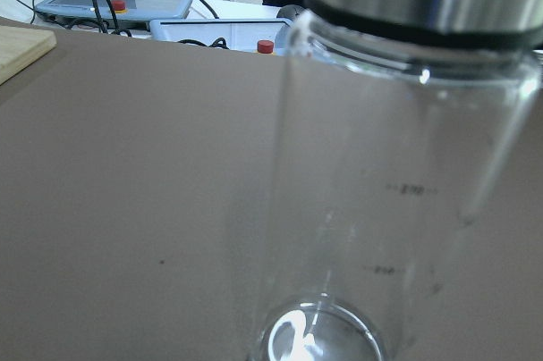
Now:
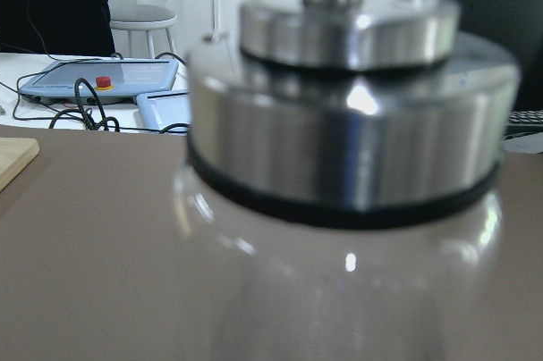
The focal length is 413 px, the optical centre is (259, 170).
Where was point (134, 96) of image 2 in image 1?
[147, 21]
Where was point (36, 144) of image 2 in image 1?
[53, 36]
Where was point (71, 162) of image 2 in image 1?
[86, 56]
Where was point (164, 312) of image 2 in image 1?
[167, 169]
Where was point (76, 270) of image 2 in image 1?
[89, 134]
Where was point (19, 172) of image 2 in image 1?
[37, 59]
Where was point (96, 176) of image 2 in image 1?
[109, 68]
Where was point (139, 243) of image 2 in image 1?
[147, 120]
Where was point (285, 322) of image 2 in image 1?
[276, 184]
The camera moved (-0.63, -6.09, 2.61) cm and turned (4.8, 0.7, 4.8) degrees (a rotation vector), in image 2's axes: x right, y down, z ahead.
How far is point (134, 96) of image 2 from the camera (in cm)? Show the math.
Match in image 1: (147, 21)
Lens distortion: small
Without the rotation = (147, 21) rotated by (-4.8, -0.7, -4.8) degrees = (134, 68)
Parallax in y = 68 - 96 = -28 px
Pixels from centre = 68 - 170 = -102 px
Depth = (focal length * move down - pixels from centre * move ahead) / parallax = (413 * (-6.09) - (-102) * 2.61) / (-28) = (-2515.17 - (-266.22)) / (-28) = -2248.95 / (-28) = 80.3 cm
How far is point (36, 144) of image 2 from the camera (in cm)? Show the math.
Match in image 1: (53, 36)
Lens distortion: small
Without the rotation = (53, 36) rotated by (-4.8, -0.7, -4.8) degrees = (42, 90)
Parallax in y = 90 - 144 = -54 px
Pixels from centre = 90 - 170 = -80 px
Depth = (focal length * move down - pixels from centre * move ahead) / parallax = (413 * (-6.09) - (-80) * 2.61) / (-54) = (-2515.17 - (-208.8)) / (-54) = -2306.37 / (-54) = 42.7 cm
